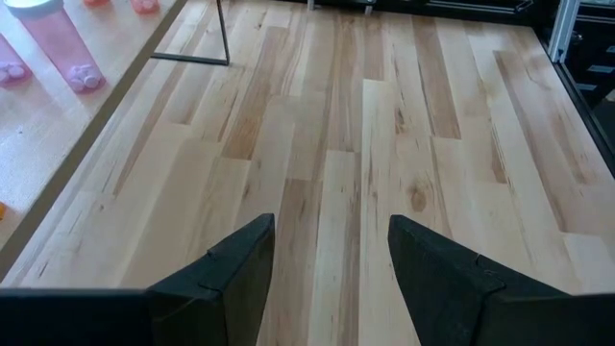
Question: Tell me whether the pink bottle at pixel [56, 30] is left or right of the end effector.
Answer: Left.

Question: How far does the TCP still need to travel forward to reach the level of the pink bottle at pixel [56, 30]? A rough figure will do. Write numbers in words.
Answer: Eleven centimetres.

